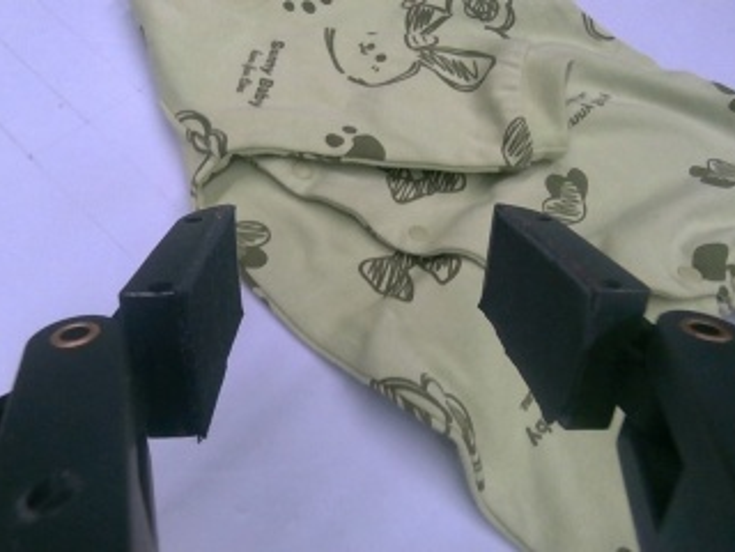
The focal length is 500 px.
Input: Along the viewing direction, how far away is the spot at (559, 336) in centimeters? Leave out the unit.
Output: 8.7
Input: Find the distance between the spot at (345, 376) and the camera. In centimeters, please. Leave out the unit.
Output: 19.4
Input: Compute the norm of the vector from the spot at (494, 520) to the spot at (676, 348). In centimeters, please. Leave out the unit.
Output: 12.9
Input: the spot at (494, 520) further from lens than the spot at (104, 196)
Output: no
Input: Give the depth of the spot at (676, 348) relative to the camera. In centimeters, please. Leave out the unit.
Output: 7.2
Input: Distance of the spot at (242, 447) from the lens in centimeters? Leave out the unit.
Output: 17.8
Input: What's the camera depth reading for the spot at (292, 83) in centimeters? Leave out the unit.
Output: 23.9
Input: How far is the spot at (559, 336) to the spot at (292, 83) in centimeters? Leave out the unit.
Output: 19.7
